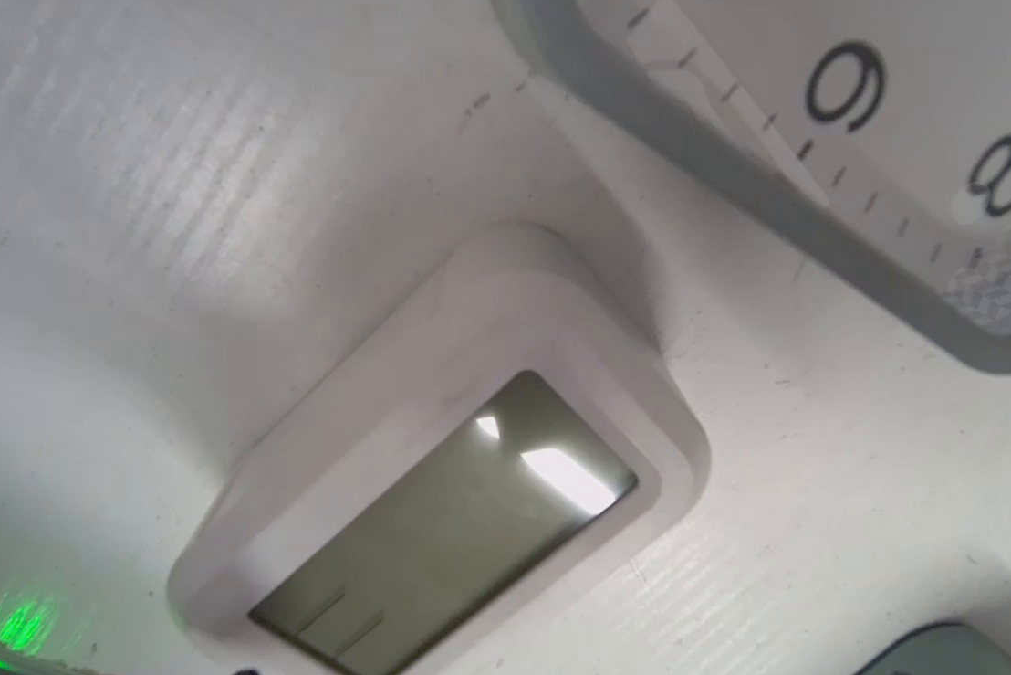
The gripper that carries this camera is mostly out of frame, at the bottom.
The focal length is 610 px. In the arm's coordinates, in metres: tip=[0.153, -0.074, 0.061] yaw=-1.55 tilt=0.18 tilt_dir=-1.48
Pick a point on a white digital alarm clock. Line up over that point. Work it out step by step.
White digital alarm clock: at (439, 505)
Going straight down, the gripper lands at: (501, 573)
Error right in the picture ≈ -0.011 m
Error up in the picture ≈ 0.015 m
Picture right, in the arm's axes = (cos(yaw), sin(yaw)) = (cos(-1.55), sin(-1.55)) = (0.021, -1.000)
Picture up, in the arm's axes = (-sin(yaw), cos(yaw)) = (1.000, 0.021)
Move = error right * picture right + error up * picture up = -0.011 * (0.021, -1.000) + 0.015 * (1.000, 0.021) = (0.015, 0.011) m
Target = tip + move = (0.153, -0.074) + (0.015, 0.011) = (0.168, -0.063) m
Length of the move = sqrt(0.015^2 + 0.011^2) = 0.019 m
Already lined up (within 0.02 m)? 0.019 < 0.02, so yes
